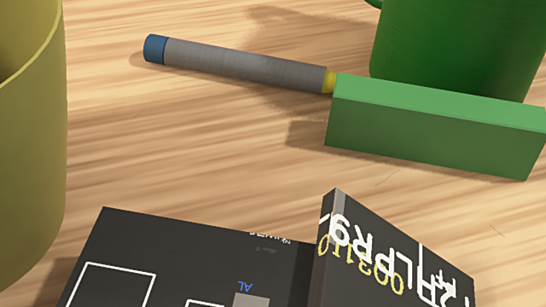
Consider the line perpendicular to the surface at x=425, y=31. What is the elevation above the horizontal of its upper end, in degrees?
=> 0 degrees
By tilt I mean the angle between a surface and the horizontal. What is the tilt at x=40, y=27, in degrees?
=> 83 degrees
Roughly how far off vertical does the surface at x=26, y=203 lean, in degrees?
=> 8 degrees
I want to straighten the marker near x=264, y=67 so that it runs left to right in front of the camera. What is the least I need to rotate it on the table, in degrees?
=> 12 degrees
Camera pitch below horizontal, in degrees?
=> 45 degrees
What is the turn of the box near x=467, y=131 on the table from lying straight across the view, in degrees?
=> 10 degrees
